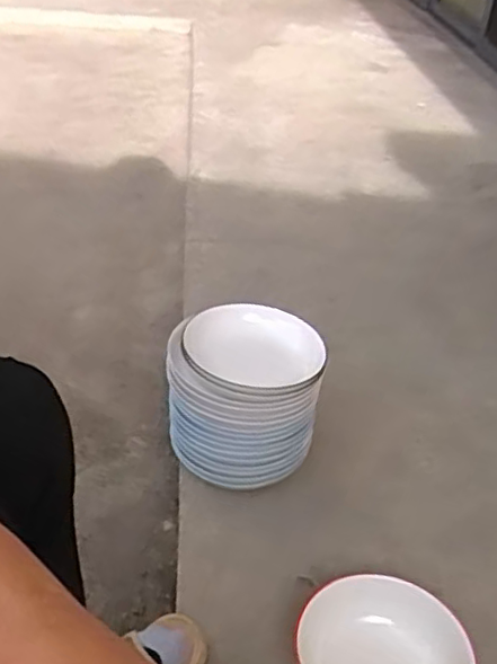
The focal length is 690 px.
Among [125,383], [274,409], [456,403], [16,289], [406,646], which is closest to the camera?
[406,646]

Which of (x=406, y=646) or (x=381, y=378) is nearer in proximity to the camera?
(x=406, y=646)

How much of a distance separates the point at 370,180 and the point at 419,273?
474mm

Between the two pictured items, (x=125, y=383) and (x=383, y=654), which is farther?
(x=125, y=383)

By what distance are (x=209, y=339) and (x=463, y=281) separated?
2.672ft

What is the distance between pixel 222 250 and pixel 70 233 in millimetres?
404

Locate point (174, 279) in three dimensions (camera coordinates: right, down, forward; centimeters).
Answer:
(-15.7, -10.9, 147.4)

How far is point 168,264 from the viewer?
4.996 feet

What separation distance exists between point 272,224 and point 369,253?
0.748 ft

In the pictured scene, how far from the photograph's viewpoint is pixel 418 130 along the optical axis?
229.0 centimetres

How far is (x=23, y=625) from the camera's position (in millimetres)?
219

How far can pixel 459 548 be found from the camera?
2.863 feet

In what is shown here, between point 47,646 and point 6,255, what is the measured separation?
1.489 metres

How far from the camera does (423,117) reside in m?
2.453

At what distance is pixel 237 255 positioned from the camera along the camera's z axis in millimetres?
1506

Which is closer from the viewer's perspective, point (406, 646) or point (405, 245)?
point (406, 646)

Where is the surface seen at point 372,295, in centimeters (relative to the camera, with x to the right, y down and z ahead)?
(26.1, -7.4, 147.8)

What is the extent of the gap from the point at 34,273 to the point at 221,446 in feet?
2.794

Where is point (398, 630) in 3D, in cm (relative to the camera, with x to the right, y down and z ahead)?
(16.2, 32.3, 72.7)

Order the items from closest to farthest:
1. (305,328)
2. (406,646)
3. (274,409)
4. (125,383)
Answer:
(406,646)
(274,409)
(305,328)
(125,383)

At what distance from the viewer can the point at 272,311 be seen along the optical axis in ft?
3.126

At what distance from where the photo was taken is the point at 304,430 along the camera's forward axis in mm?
901

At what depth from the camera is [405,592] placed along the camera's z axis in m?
0.745
